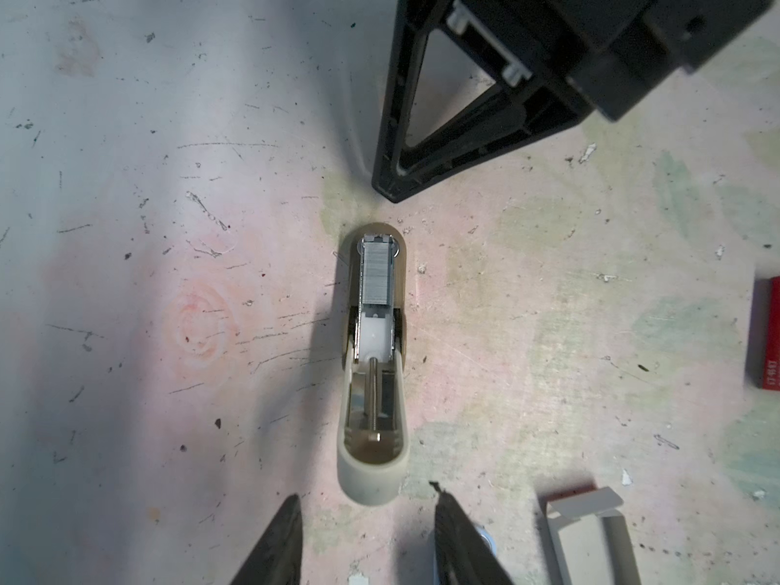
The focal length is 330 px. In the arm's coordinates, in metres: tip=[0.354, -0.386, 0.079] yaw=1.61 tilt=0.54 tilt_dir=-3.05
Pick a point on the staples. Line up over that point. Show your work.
Staples: pixel (376, 276)
Going straight down, the gripper lands at: (368, 440)
Error right in the picture ≈ 0.004 m
Error up in the picture ≈ 0.073 m
Picture right, in the arm's axes = (cos(yaw), sin(yaw)) = (cos(1.61), sin(1.61)) = (-0.039, 0.999)
Picture up, in the arm's axes = (-sin(yaw), cos(yaw)) = (-0.999, -0.039)
Move = error right · picture right + error up · picture up = 0.004 · (-0.039, 0.999) + 0.073 · (-0.999, -0.039) = (-0.073, 0.001) m
New position = tip + move = (0.354, -0.386) + (-0.073, 0.001) = (0.281, -0.385) m
Distance to move = √((-0.073)² + 0.001²) = 0.073 m
Lined up already (within 0.02 m)? 0.073 ≥ 0.02, so no
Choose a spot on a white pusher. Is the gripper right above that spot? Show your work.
White pusher: pixel (375, 329)
Going straight down, the gripper lands at: (368, 440)
Error right in the picture ≈ 0.003 m
Error up in the picture ≈ 0.050 m
Picture right, in the arm's axes = (cos(yaw), sin(yaw)) = (cos(1.61), sin(1.61)) = (-0.039, 0.999)
Picture up, in the arm's axes = (-sin(yaw), cos(yaw)) = (-0.999, -0.039)
Move = error right · picture right + error up · picture up = 0.003 · (-0.039, 0.999) + 0.050 · (-0.999, -0.039) = (-0.050, 0.001) m
New position = tip + move = (0.354, -0.386) + (-0.050, 0.001) = (0.304, -0.385) m
Distance to move = √((-0.050)² + 0.001²) = 0.050 m
Lined up (within 0.02 m)? 0.050 ≥ 0.02, so no
